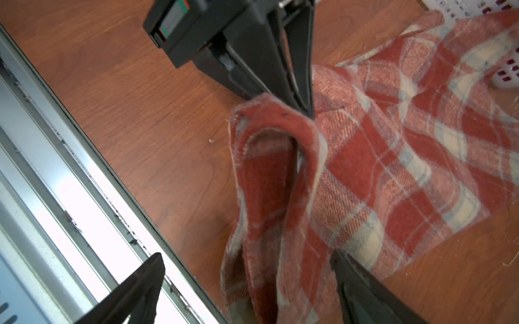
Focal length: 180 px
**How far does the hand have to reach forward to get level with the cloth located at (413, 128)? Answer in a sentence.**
The along-axis distance from the fingertips to the cloth located at (413, 128) works out to 6.4in.

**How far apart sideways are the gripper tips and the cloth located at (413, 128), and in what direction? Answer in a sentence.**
The side offset from the fingertips to the cloth located at (413, 128) works out to 8.0in to the right.

